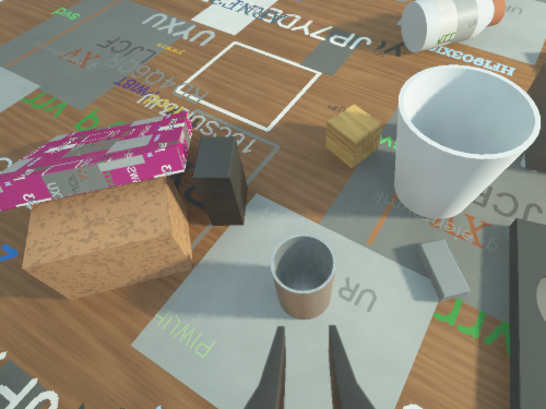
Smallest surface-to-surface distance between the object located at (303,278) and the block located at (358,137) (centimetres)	9.0
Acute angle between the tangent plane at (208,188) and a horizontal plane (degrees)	90
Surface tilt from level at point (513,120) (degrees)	81
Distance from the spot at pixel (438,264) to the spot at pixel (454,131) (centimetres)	9.9
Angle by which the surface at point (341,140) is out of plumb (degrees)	1
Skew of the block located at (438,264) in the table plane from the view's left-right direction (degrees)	80
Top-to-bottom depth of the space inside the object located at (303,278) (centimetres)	4.1
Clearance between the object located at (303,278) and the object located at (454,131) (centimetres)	7.3
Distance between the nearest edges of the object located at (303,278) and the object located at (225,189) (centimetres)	4.8
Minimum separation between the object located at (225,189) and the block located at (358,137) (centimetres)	7.1
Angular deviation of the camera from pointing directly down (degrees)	35
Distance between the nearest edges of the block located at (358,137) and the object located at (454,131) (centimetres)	2.1
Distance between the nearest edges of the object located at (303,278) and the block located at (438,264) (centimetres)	6.3
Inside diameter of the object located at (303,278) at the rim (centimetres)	3.2
